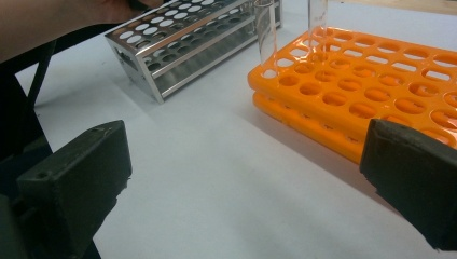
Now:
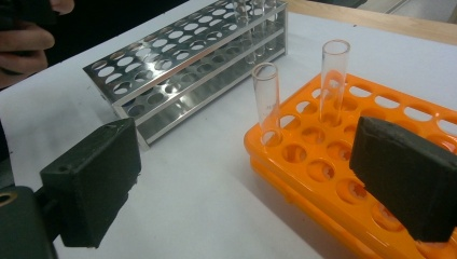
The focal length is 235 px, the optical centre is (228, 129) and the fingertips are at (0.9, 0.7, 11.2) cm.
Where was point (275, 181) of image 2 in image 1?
[277, 111]
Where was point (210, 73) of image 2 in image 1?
[216, 38]
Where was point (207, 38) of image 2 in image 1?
[212, 6]
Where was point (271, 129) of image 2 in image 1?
[270, 67]
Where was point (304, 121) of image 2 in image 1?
[297, 60]
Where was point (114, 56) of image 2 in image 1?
[132, 25]
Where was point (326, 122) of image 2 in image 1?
[314, 58]
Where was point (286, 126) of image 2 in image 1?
[282, 65]
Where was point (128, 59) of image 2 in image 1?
[145, 25]
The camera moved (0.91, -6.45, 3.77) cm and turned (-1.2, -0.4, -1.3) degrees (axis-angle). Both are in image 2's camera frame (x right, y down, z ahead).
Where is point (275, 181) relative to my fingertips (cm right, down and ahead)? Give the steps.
Same point in image 1: (277, 111)
Lens distortion: small
Corrected for the turn = (277, 111) rotated by (1.2, 0.4, 1.3) degrees = (279, 107)
Shift in y = 107 - 181 = -74 px
Pixels from centre = 107 - 129 = -22 px
Depth = (focal length * move down - pixels from centre * move ahead) / shift = (235 * (-6.45) - (-22) * 3.77) / (-74) = (-1515.75 - (-82.94)) / (-74) = -1432.81 / (-74) = 19.4 cm
Right of the camera = (x - centre x) * depth / focal length = (275 - 228) * 19.4 / 235 = 3.9 cm
Down from the camera = (y - centre y) * depth / focal length = (181 - 129) * 19.4 / 235 = 4.3 cm
From the fingertips = (right, down, depth) - fingertips = (3.9, 4.3, 19.4) - (0.9, 0.7, 11.2) = (3.0, 3.6, 8.2) cm
Between the fingers? no
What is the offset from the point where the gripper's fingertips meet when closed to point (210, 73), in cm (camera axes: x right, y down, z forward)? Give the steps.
Same point in image 1: (216, 38)
Lens distortion: small
Corrected for the turn = (216, 38) rotated by (1.2, 0.4, 1.3) degrees = (220, 32)
Shift in y = 32 - 73 = -41 px
Pixels from centre = 32 - 129 = -97 px
Depth = (focal length * move down - pixels from centre * move ahead) / shift = (235 * (-6.45) - (-97) * 3.77) / (-41) = (-1515.75 - (-365.69)) / (-41) = -1150.06 / (-41) = 28.1 cm
Right of the camera = (x - centre x) * depth / focal length = (210 - 228) * 28.1 / 235 = -2.2 cm
Down from the camera = (y - centre y) * depth / focal length = (73 - 129) * 28.1 / 235 = -6.7 cm
From the fingertips = (right, down, depth) - fingertips = (-2.2, -6.7, 28.1) - (0.9, 0.7, 11.2) = (-3.1, -7.4, 16.9) cm
Between the fingers? no
